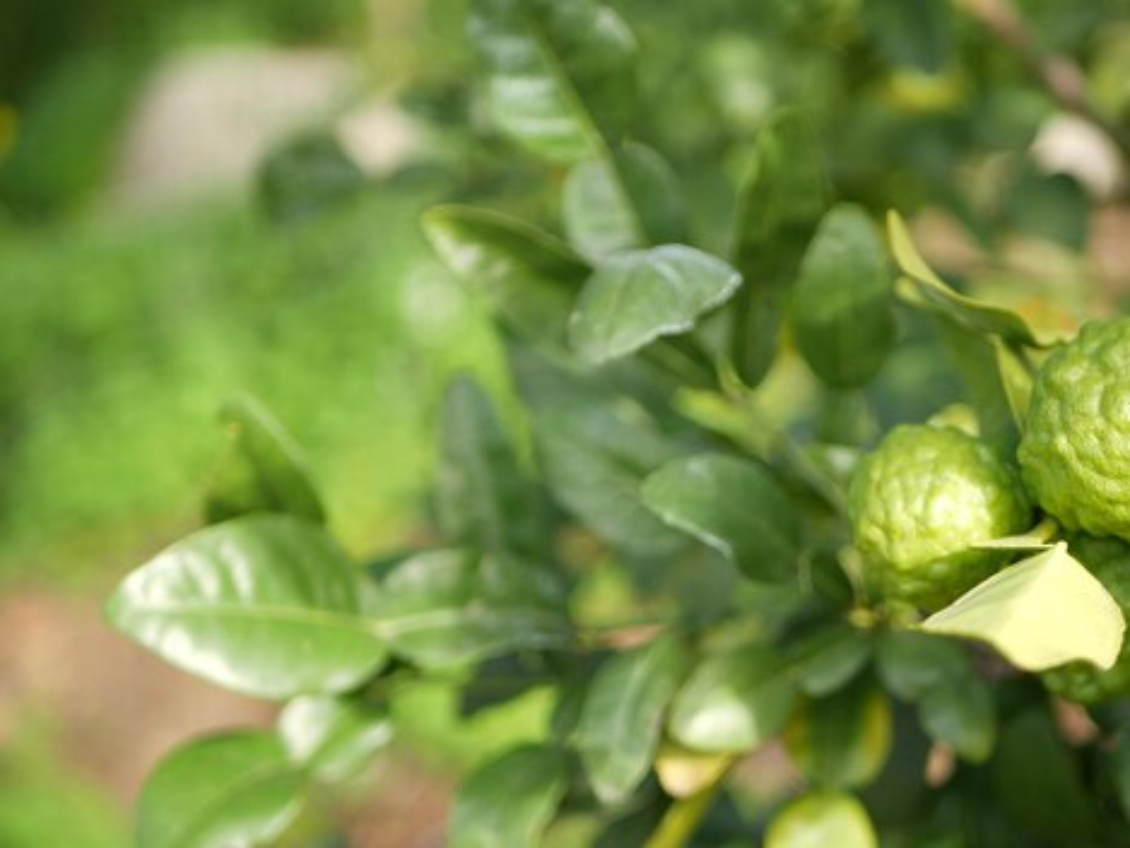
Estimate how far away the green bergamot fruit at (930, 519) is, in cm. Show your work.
Edge pixels: (929, 423), (929, 615)
True size ≈ 5.6 cm
Size in pixels = 615 − 423 = 192 px
Focal length ≈ 1580 px
Distance from the camera = focal length × true size / size in pixels = 1580 × 5.6 / 192 = 46.1 cm
